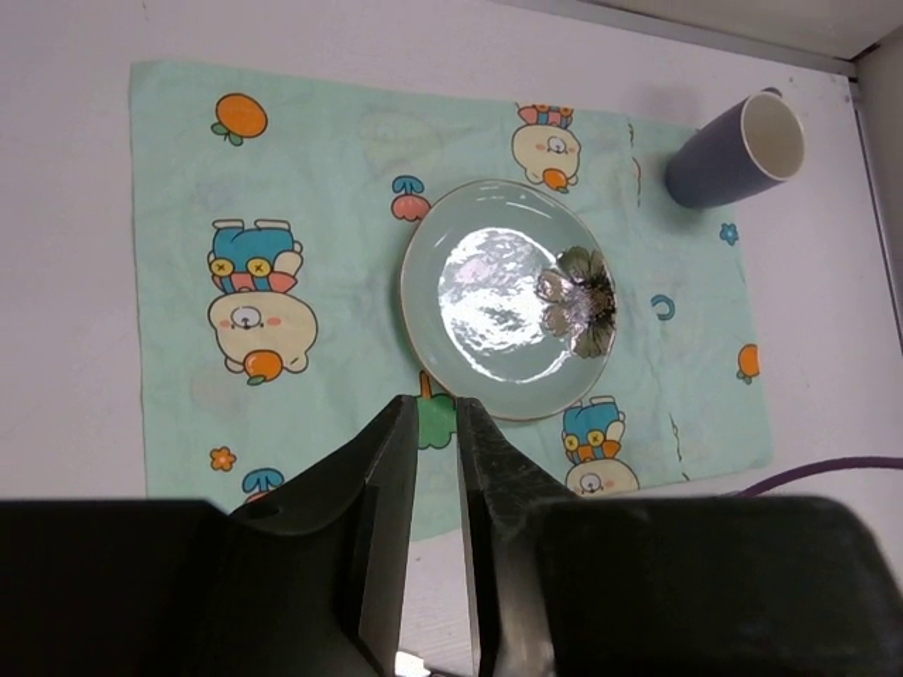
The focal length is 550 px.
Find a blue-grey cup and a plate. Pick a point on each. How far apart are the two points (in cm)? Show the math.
Blue-grey cup: pixel (748, 151), depth ≈ 46.2 cm
Plate: pixel (510, 309), depth ≈ 46.5 cm
Gap across the image ≈ 24.2 cm
Depth gap = 46.5 - 46.2 = 0.3 cm
Total distance = √(gap across the image² + depth gap²) = √(24.2² + 0.3²) = 24.2 cm
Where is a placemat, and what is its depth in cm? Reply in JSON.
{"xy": [287, 189], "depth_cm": 41.1}
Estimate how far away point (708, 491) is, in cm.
52.2
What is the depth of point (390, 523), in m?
0.102
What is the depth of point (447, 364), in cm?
43.7
